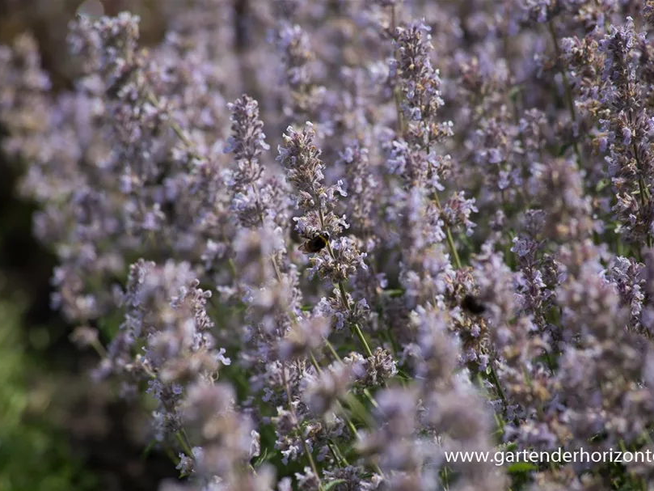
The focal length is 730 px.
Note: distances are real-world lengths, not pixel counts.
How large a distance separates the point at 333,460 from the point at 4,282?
528cm

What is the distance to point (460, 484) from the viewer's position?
234 cm

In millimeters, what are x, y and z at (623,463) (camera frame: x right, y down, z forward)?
(1117, 822, 2761)

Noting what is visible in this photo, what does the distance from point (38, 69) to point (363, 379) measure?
523 cm

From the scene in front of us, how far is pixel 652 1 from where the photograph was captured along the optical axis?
10.6ft

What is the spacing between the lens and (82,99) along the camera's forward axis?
613cm

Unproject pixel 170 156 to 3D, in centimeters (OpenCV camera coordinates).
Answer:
(-99, -56, 463)

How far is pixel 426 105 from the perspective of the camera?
11.1 ft

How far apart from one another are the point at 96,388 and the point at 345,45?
3338 millimetres

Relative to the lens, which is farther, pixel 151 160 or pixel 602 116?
pixel 151 160

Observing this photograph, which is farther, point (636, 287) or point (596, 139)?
point (596, 139)

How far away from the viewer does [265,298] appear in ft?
8.05

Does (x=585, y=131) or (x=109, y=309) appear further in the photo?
(x=109, y=309)

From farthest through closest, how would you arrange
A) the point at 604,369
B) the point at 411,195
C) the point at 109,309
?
1. the point at 109,309
2. the point at 411,195
3. the point at 604,369

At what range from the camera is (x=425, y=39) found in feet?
11.5

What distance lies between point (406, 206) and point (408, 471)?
91cm

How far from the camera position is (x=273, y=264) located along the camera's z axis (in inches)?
114

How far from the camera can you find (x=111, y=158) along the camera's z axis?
463 cm

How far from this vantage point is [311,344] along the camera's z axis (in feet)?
8.46

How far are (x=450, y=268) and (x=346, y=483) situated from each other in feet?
3.17

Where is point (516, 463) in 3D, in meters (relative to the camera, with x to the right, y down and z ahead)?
(0.73, 0.84, 2.82)

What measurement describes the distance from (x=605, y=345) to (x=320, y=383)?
90 centimetres

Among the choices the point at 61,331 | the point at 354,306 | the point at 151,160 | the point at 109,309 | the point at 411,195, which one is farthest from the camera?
the point at 61,331
